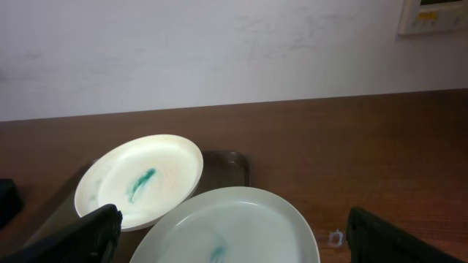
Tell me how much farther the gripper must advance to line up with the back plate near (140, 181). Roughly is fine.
0.23 meters.
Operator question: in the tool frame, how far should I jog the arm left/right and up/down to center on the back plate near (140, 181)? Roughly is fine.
0.14 meters left; 0.15 meters down.
